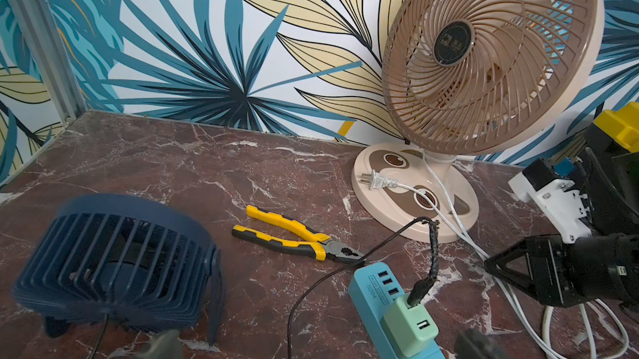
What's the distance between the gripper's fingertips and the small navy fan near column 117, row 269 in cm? 16.5
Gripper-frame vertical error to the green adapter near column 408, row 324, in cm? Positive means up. -13.7
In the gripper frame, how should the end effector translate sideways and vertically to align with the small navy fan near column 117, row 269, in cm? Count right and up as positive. [-13.4, -4.9]
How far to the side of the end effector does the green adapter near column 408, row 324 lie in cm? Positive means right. 8.2
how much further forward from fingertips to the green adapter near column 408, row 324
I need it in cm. 11.1
